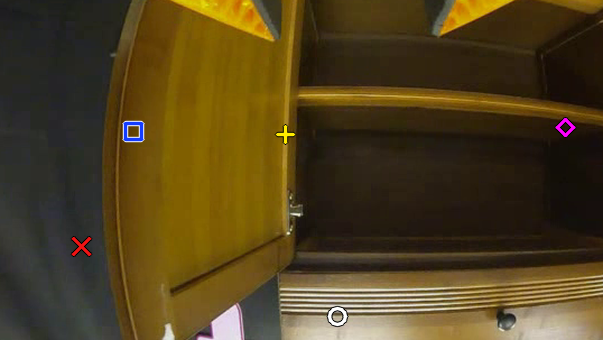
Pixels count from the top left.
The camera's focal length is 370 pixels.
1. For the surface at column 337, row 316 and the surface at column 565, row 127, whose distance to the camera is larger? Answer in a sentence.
Of the surface at column 337, row 316 and the surface at column 565, row 127, the one with the larger depth is the surface at column 565, row 127.
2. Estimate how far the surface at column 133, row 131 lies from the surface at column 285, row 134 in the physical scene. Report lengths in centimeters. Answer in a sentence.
From the surface at column 285, row 134 to the surface at column 133, row 131 it is 27 centimetres.
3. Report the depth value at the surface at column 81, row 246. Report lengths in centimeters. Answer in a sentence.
The depth of the surface at column 81, row 246 is 92 centimetres.
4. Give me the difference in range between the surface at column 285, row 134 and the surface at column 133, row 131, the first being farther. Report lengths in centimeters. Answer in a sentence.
The surface at column 285, row 134 is more remote from the camera than the surface at column 133, row 131 by 26 centimetres.
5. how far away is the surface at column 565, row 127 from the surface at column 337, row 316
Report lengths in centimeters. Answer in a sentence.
The estimated distance from the surface at column 565, row 127 to the surface at column 337, row 316 is 52 centimetres.
